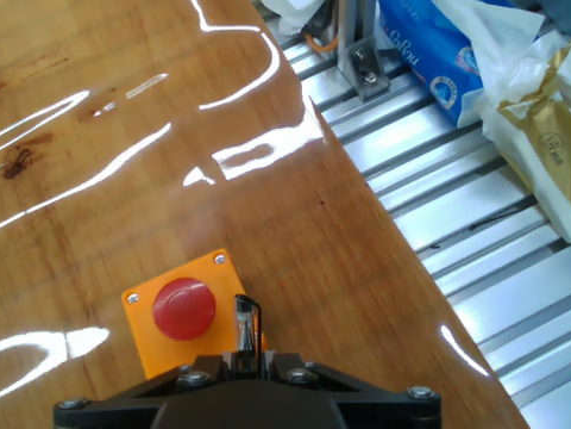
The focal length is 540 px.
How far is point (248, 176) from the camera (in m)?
0.462
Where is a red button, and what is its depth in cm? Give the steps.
Pixel: (184, 302)
Edges: (184, 278), (184, 340)
Apparent size = 340 - 278 = 62 px
Physical size ≈ 3.8 cm
Depth = focal length × physical size / apparent size = 540 × 3.8 / 62 = 33.1 cm
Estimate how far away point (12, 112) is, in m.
0.521
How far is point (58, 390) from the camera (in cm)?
40.4
